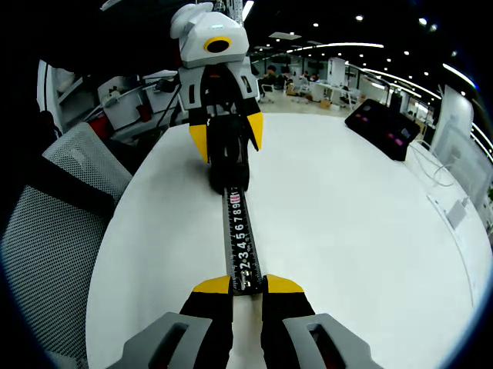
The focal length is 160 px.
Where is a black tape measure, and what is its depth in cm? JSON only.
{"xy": [243, 265], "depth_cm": 12.4}
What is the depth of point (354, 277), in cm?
11.5
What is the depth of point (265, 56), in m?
3.753
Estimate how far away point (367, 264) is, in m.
0.121
